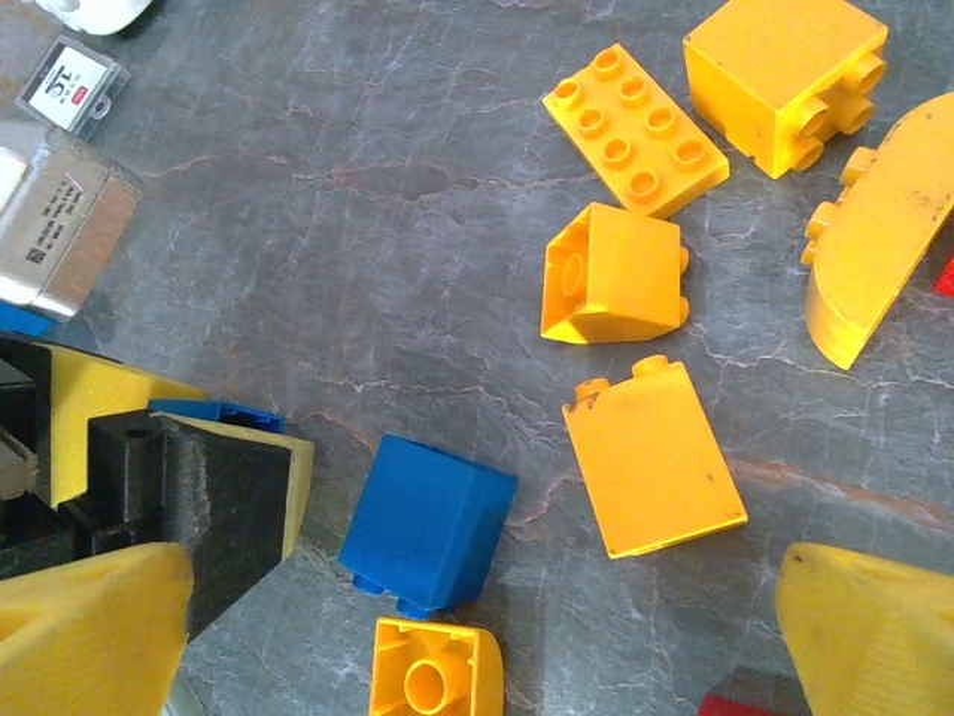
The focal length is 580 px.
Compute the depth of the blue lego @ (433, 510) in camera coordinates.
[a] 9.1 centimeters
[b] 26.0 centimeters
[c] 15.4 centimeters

c

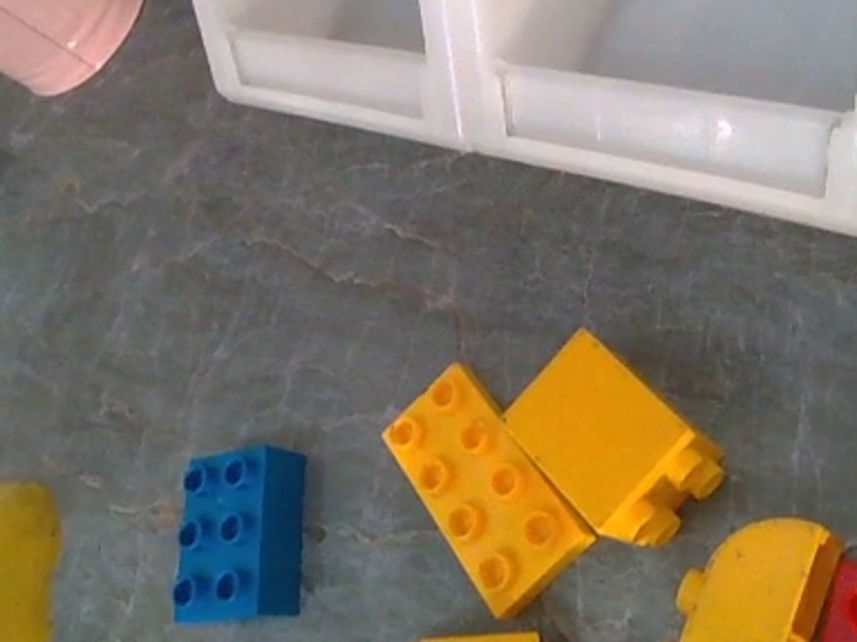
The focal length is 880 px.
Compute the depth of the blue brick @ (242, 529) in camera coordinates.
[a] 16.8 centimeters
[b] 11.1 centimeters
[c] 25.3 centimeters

c

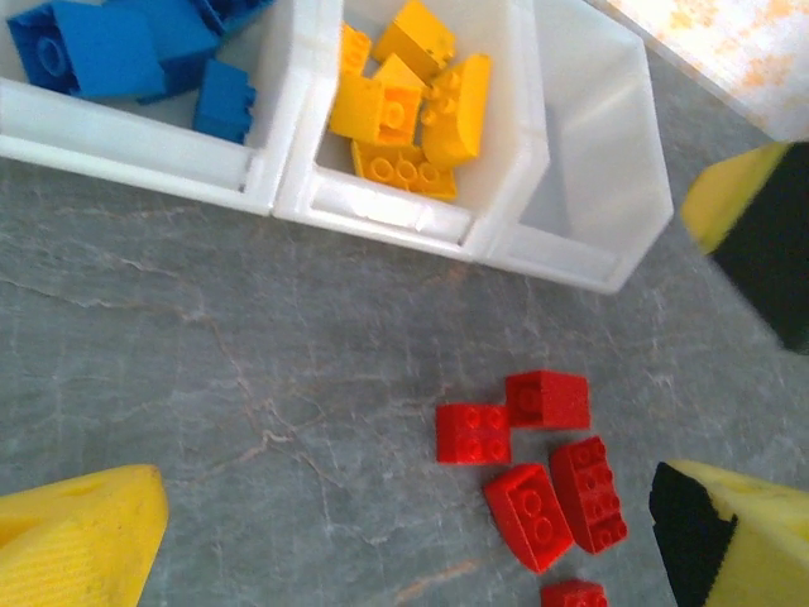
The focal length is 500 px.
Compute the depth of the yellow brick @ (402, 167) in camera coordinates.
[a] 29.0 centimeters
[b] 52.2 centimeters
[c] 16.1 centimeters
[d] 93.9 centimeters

a

